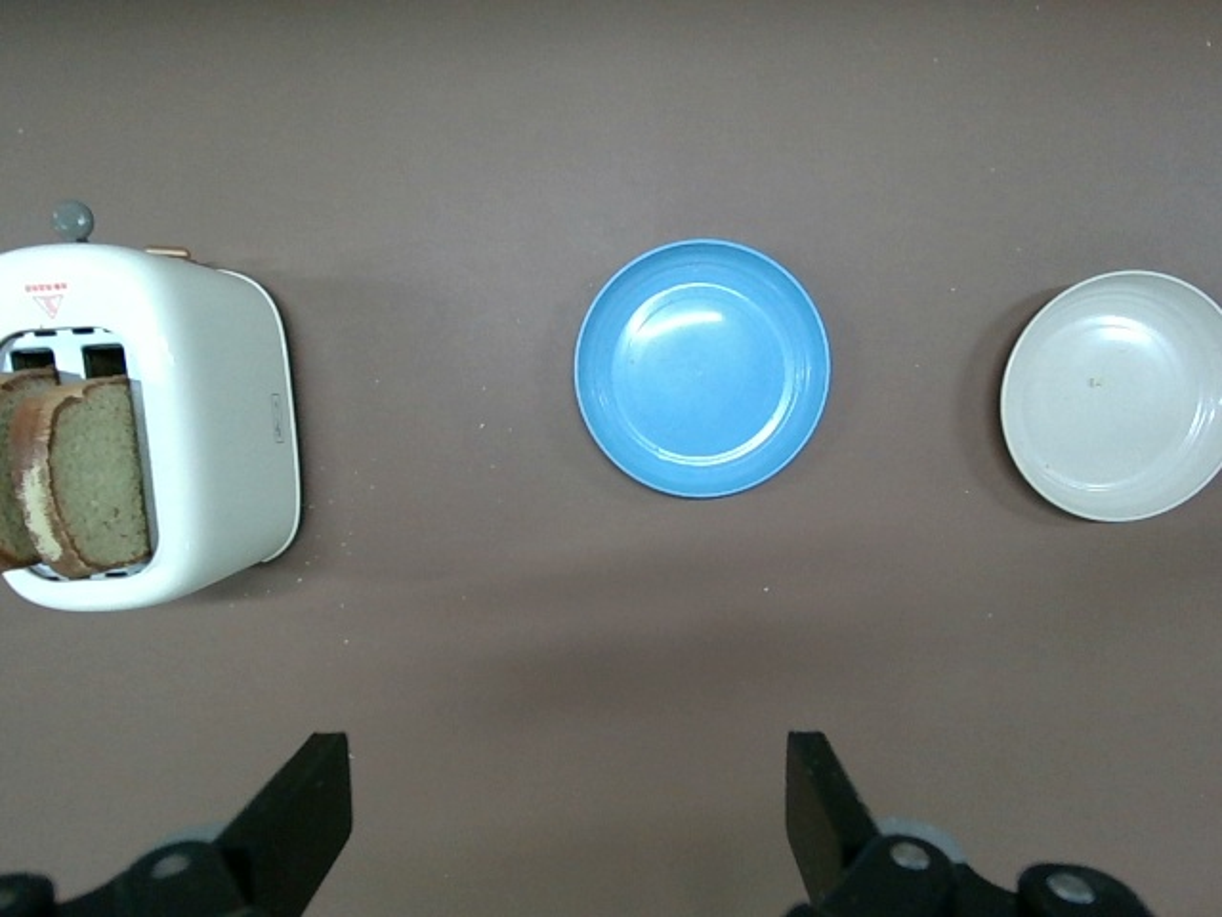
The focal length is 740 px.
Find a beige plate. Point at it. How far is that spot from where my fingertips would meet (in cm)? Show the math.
Where the fingertips would meet: pixel (570, 746), depth ≈ 16.4 cm
Beige plate: pixel (1112, 396), depth ≈ 59.4 cm
Forward = object depth - fingertip depth = 59.4 - 16.4 = 43.0 cm
Right of the fingertips ≈ 41.1 cm
Down from the fingertips ≈ -11.9 cm
Total distance = sqrt(forward^2 + right^2 + down^2) = sqrt(43.0^2 + 41.1^2 + (-11.9)^2) = 60.7 cm
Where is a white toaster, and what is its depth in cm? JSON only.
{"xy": [220, 440], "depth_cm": 47.4}
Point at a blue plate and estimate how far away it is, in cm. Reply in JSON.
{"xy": [705, 369], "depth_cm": 58.8}
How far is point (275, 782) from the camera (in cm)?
12.8
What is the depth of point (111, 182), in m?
0.576
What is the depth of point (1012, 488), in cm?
61.1
